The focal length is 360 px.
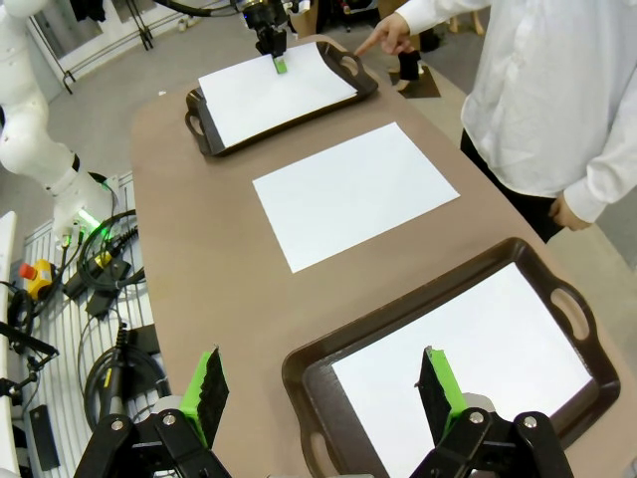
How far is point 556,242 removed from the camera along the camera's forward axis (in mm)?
1412

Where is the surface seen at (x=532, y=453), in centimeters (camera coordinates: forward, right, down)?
(6.9, 5.4, 5.3)

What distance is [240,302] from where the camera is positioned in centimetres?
51.6

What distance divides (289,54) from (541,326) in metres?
0.831

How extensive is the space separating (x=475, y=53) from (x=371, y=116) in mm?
2227

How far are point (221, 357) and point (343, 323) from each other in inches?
7.01

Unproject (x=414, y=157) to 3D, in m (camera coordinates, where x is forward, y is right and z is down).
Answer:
(0.610, 0.169, -0.159)

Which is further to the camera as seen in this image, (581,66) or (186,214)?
(186,214)

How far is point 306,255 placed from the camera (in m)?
0.540

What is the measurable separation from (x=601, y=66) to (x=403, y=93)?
5.906 ft

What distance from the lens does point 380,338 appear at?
45.2 cm

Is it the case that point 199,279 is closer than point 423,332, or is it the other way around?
point 423,332

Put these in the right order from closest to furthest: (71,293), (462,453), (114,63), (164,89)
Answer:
(462,453)
(71,293)
(164,89)
(114,63)

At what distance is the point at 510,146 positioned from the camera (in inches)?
24.61

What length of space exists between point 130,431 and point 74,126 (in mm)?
3518

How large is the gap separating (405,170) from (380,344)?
0.996ft

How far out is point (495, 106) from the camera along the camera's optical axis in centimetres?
62.6

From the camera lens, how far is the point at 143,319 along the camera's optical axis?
68.7 cm

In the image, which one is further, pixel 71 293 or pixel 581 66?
pixel 71 293

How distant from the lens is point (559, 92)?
46.9 centimetres

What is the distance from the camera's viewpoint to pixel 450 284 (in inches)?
18.36

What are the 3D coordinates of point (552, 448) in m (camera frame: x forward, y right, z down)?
(0.069, 0.061, 0.053)

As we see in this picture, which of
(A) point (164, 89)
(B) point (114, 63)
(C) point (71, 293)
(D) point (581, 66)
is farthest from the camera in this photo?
(B) point (114, 63)
